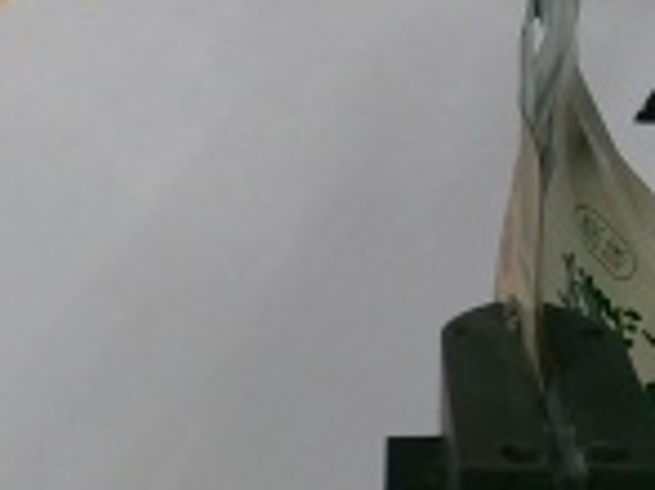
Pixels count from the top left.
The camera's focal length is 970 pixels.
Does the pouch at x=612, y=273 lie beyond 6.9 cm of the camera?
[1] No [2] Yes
2
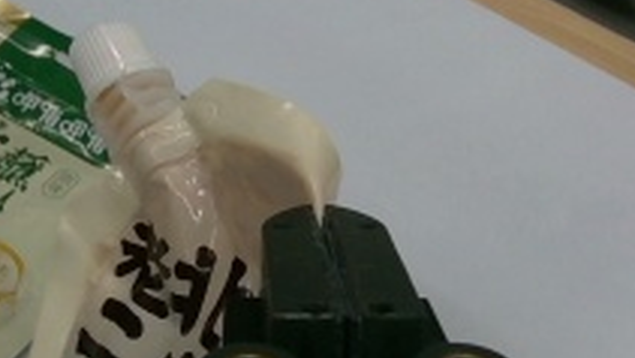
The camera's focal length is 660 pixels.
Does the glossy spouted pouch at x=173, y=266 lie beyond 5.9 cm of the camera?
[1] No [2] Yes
2
